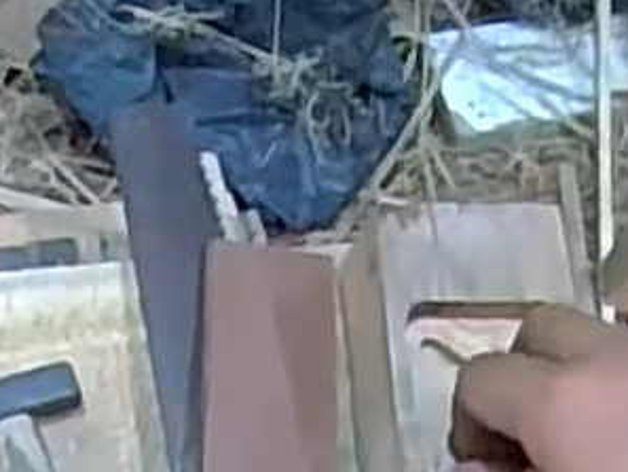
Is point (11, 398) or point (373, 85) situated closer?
point (11, 398)

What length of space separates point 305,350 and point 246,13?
0.44 metres

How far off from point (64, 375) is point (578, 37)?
21.72 inches

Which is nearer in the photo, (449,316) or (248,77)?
(449,316)

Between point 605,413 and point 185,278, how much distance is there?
7.87 inches

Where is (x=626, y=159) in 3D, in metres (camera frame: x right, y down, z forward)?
(0.200, -0.048, 0.897)

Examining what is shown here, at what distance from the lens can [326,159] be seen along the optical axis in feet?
2.92

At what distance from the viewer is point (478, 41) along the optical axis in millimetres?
940

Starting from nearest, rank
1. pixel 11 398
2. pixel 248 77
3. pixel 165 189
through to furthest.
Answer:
pixel 11 398 → pixel 165 189 → pixel 248 77

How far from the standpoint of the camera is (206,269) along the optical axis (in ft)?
1.75

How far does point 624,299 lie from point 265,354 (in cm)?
39.9

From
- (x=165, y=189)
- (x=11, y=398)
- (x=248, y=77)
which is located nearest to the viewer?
(x=11, y=398)

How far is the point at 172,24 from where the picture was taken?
90.4 centimetres

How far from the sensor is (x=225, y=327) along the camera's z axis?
1.699 feet

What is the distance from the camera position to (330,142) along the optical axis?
2.948 feet

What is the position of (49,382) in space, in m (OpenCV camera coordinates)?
(-0.098, 0.054, 0.496)

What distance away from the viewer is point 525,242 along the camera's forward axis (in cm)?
50.8

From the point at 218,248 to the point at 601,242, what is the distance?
0.39m

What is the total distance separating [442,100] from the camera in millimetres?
915

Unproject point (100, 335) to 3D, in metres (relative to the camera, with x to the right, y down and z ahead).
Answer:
(-0.084, 0.039, 0.525)

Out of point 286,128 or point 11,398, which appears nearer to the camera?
point 11,398

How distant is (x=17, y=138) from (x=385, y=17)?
0.26m

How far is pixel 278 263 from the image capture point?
54.0 centimetres
